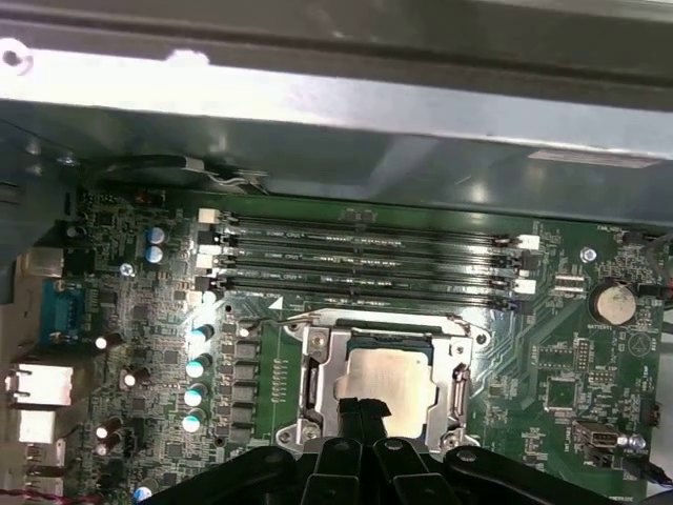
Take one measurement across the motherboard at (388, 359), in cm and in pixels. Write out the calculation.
Real size: about 30.5 cm
Edge pixels: (39, 341), (656, 374)
Apparent size = sqrt((656 - 39)^2 + (374 - 341)^2) = 618 px
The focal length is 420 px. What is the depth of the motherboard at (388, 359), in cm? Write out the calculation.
Distance from the camera = focal length * real size / apparent size = 420 * 30.5 / 618 = 20.7 cm
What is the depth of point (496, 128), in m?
0.057
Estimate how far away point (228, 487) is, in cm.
9.2
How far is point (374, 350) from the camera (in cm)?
20.0
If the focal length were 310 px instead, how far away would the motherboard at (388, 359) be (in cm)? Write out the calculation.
Distance from the camera = focal length * real size / apparent size = 310 * 30.5 / 618 = 15.3 cm
